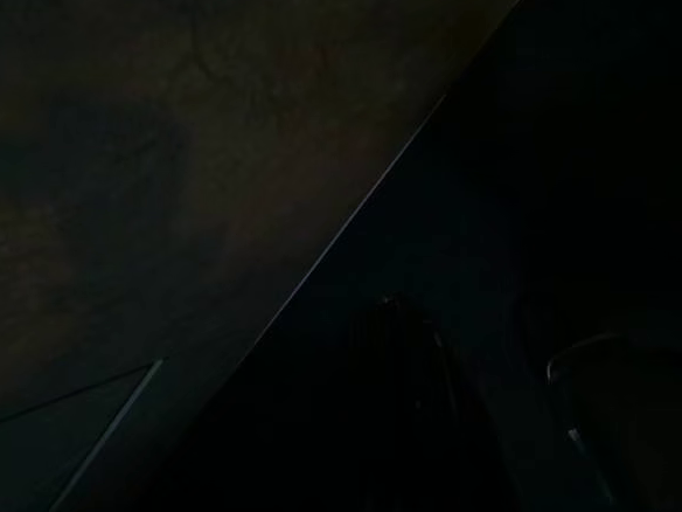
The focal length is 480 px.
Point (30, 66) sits thirteen centimetres from the camera.
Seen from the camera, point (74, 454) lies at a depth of thirty-seven centimetres.
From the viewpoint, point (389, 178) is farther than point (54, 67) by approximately fifty centimetres.
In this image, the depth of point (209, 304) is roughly thirty-eight centimetres.
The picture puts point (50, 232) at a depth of eighteen centimetres.
